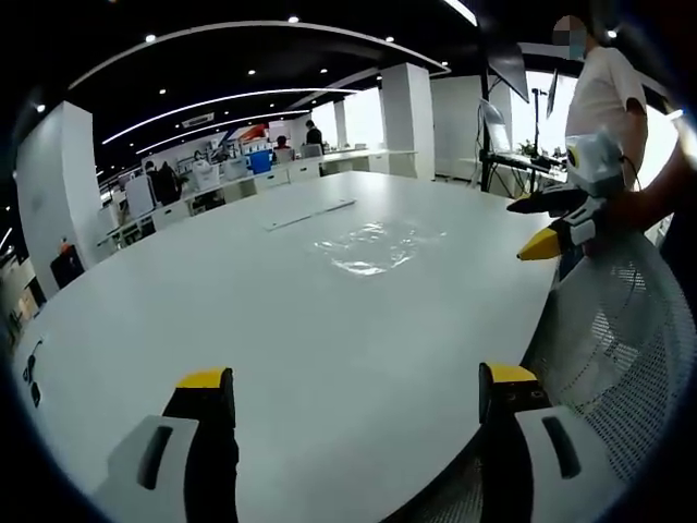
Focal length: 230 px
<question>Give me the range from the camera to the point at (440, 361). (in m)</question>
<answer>From the look of it, the point at (440, 361) is 0.204 meters from the camera.</answer>
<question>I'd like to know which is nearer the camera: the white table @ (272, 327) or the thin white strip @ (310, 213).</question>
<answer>Between the white table @ (272, 327) and the thin white strip @ (310, 213), the one closer to the camera is the white table.</answer>
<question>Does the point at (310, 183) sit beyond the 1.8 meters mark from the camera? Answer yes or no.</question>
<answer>no</answer>
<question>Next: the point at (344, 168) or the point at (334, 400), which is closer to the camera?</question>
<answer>From the camera's viewpoint, the closer of the point at (344, 168) and the point at (334, 400) is the point at (334, 400).</answer>
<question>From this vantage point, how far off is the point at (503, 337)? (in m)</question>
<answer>The distance between the camera and the point at (503, 337) comes out to 0.213 meters.</answer>
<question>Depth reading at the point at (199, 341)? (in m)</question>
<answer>The camera is separated from the point at (199, 341) by 0.244 meters.</answer>
